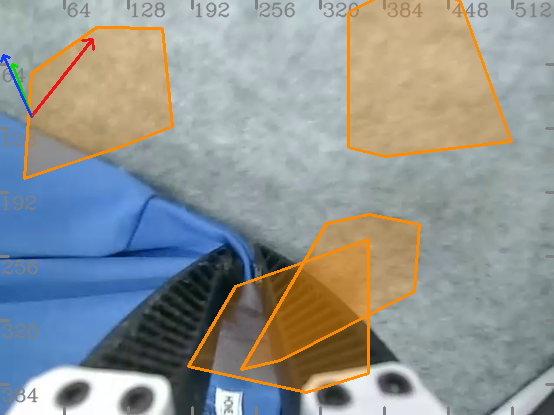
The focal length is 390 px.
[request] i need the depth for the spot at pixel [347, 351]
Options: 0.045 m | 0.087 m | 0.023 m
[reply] 0.087 m
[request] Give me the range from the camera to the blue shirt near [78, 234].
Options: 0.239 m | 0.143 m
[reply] 0.143 m
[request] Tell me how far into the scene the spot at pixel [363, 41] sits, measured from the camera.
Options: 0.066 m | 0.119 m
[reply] 0.119 m
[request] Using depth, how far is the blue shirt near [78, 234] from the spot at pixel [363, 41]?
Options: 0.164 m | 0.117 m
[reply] 0.117 m
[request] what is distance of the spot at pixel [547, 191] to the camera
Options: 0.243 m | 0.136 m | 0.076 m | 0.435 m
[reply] 0.136 m
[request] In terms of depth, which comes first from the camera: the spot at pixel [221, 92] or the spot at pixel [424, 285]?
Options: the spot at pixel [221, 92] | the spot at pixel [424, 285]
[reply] the spot at pixel [221, 92]
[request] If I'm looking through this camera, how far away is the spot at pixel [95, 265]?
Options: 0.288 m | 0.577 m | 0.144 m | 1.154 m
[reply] 0.144 m
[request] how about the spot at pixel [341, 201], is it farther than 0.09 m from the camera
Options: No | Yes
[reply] Yes
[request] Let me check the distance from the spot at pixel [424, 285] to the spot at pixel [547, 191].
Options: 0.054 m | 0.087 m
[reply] 0.054 m
